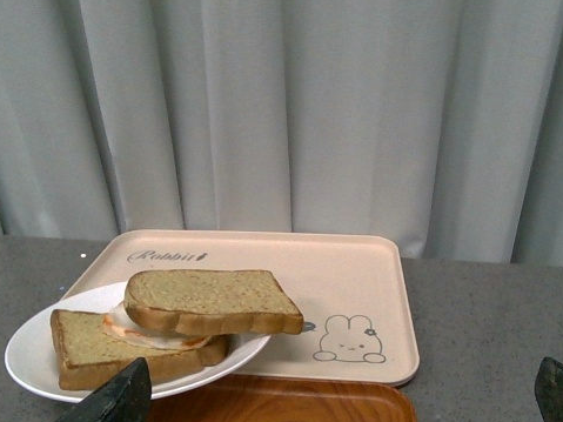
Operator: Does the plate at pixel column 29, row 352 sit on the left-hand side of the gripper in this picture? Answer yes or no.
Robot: Yes
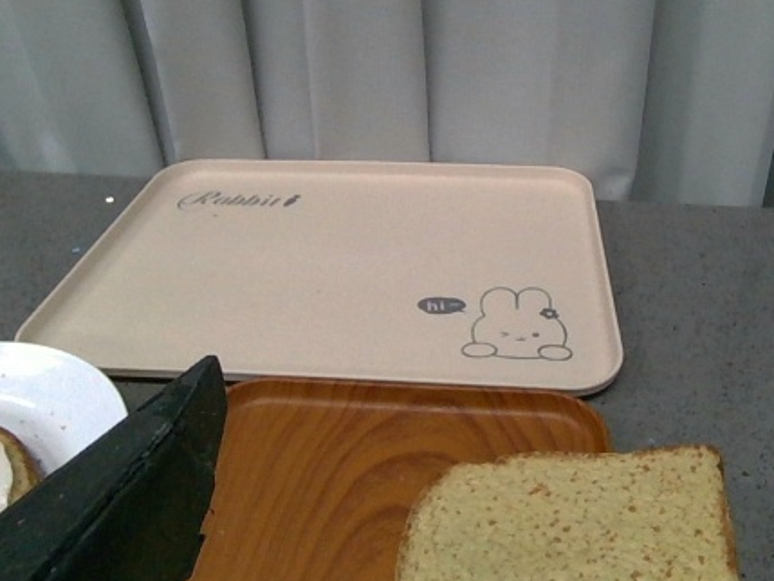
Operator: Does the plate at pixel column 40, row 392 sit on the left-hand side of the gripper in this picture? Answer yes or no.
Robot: Yes
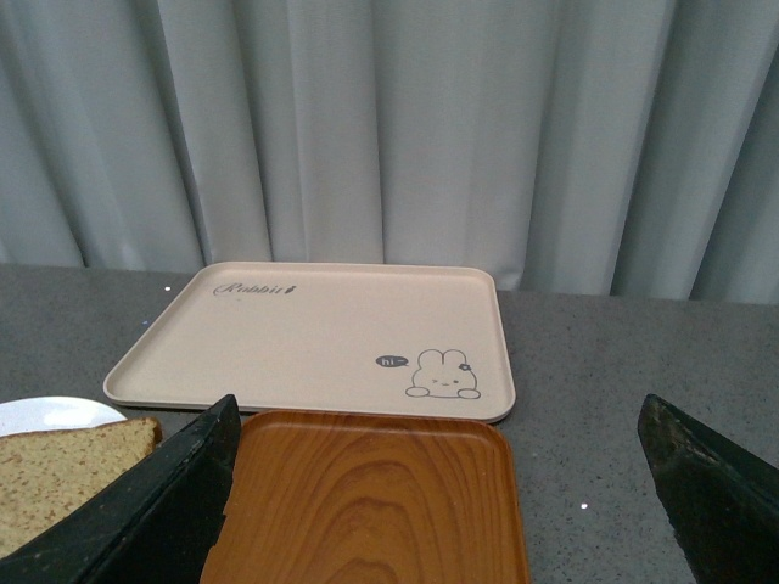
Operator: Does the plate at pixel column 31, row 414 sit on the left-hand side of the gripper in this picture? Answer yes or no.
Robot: Yes
